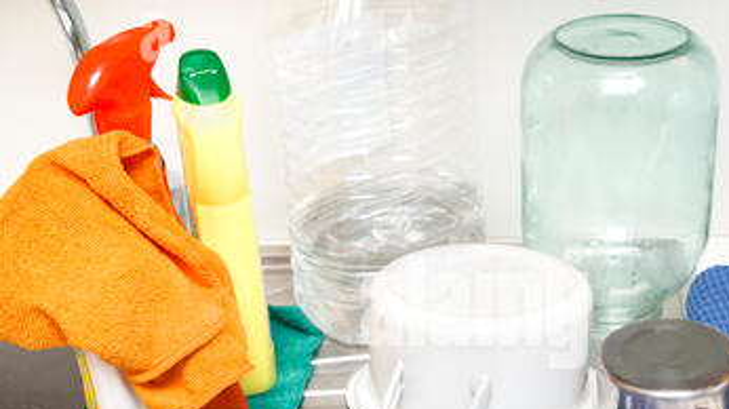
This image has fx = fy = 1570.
**Question:** How far off is the yellow dish soap bottle at pixel [222, 197] from the spray bottle at pixel [106, 384]?
**Answer:** 15.3 cm

**Question:** Actual length of the yellow dish soap bottle at pixel [222, 197], please.
**Answer:** 23.4 cm

**Question:** Please, the length of the large glass jar?
**Answer:** 24.0 cm

**Question:** I want the one farther from the camera, the spray bottle at pixel [106, 384] or the large glass jar.
**Answer:** the large glass jar

**Question:** Could you estimate how far the yellow dish soap bottle at pixel [222, 197] is from the camera?
**Answer:** 107.4 cm

**Question:** Does a 25 cm opening suffice to grasp the large glass jar across its width?
**Answer:** yep

